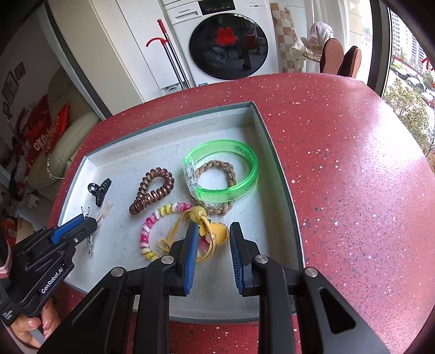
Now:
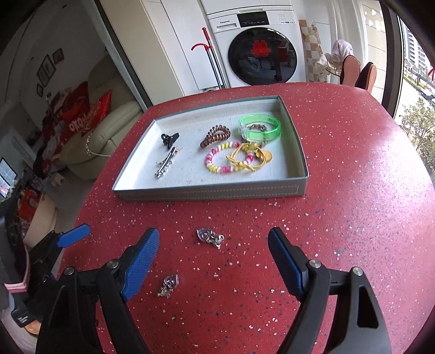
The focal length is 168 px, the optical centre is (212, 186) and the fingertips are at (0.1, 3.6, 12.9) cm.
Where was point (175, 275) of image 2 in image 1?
out of view
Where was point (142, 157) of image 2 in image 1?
[77, 210]
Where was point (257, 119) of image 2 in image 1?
[217, 148]
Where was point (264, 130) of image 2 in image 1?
[229, 176]
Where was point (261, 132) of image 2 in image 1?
[224, 189]
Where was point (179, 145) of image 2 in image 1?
[110, 199]
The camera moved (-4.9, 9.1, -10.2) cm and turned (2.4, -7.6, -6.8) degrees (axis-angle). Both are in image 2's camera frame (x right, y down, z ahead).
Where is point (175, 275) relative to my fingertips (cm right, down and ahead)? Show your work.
Match in image 1: out of view, so can't triangulate
Depth ~ 16.8 cm
Right of the camera ~ -4.3 cm
Down from the camera ~ 10.2 cm
Offset = (right, down, depth) - fingertips = (-4.3, 10.2, 16.8) - (0.1, 3.6, 12.9) = (-4.4, 6.6, 3.9) cm
Between the fingers? no
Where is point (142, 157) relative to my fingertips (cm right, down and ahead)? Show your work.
Match in image 1: (77, 210)
Lens distortion: too large to triangulate
Depth ~ 32.8 cm
Right of the camera ~ -14.9 cm
Down from the camera ~ -6.1 cm
Offset = (right, down, depth) - fingertips = (-14.9, -6.1, 32.8) - (0.1, 3.6, 12.9) = (-15.0, -9.7, 19.9) cm
Between the fingers? no
